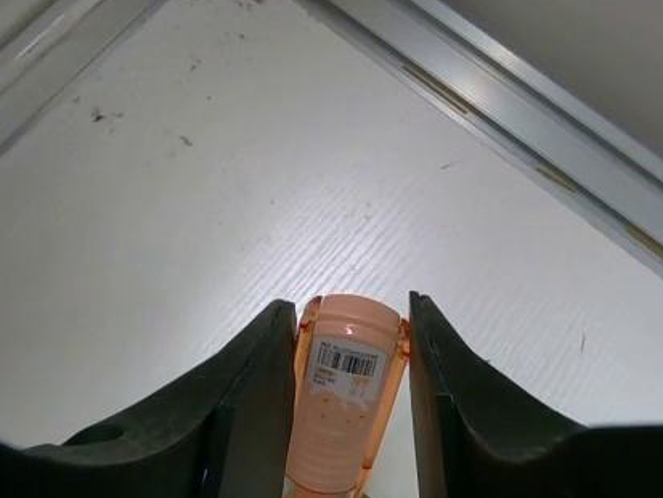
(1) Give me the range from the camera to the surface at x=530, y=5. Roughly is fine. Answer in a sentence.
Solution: From the lens, the surface at x=530, y=5 is about 314mm away.
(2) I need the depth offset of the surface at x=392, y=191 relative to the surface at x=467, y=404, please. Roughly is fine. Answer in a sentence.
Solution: The extra depth of the surface at x=392, y=191 over the surface at x=467, y=404 is 221mm.
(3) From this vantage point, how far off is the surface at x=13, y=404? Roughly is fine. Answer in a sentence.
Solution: The z-distance from the camera to the surface at x=13, y=404 is 282mm.
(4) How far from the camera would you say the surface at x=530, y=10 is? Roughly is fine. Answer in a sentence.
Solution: In this image, the depth of the surface at x=530, y=10 is roughly 317mm.
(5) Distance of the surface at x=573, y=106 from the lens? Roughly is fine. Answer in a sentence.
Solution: Relative to the camera, the surface at x=573, y=106 sits at a depth of 333mm.
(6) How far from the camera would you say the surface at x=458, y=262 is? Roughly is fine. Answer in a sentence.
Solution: The image puts the surface at x=458, y=262 at a depth of 296mm.
